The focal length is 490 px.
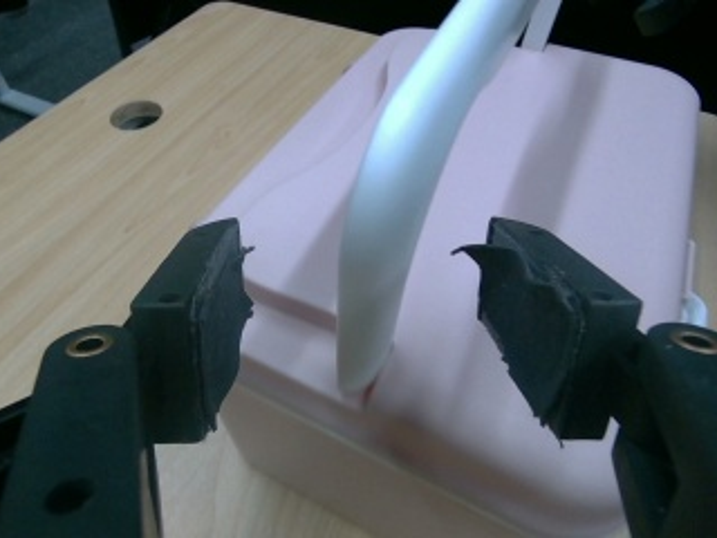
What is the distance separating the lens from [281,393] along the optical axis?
6.06 inches

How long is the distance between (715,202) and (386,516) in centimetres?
37.5

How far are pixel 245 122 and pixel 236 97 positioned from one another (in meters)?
0.046

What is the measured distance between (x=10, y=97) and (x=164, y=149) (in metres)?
1.589

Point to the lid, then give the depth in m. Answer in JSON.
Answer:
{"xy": [550, 144], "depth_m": 0.224}

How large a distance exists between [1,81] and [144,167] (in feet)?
5.360

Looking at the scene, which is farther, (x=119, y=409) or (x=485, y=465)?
(x=485, y=465)

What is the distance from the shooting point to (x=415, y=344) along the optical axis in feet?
0.522

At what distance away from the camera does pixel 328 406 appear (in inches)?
5.88

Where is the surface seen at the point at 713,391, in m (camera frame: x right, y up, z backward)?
(0.045, -0.016, -0.064)

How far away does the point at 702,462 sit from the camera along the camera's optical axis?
5.6cm

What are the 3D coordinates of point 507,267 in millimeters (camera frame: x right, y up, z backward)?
(30, 0, -101)

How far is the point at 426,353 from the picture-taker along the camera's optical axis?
0.157 m

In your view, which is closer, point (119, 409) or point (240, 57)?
point (119, 409)

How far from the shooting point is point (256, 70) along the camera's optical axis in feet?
1.696

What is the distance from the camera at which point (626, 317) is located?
0.079 meters

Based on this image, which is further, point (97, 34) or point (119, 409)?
point (97, 34)

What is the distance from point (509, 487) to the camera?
134 mm
